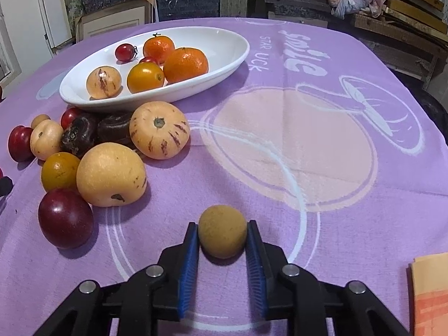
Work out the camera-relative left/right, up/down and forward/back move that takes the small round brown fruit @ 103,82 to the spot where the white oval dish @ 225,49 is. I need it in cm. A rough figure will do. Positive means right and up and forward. 14, 8, 7
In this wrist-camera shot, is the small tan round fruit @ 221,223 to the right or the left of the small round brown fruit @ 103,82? right
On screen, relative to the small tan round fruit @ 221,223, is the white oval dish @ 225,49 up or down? up
